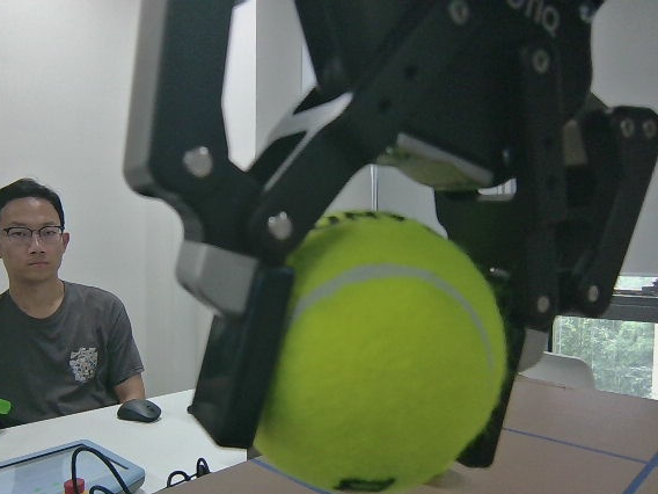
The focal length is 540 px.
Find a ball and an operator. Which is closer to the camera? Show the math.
Ball: at (392, 348), depth ≈ 10.6 cm
Operator: at (37, 336), depth ≈ 139.3 cm
Compare the depths: 10.6 < 139.3
Closer to the camera: ball
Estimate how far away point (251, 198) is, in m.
0.102
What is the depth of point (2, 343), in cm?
135.5
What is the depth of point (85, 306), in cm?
147.9
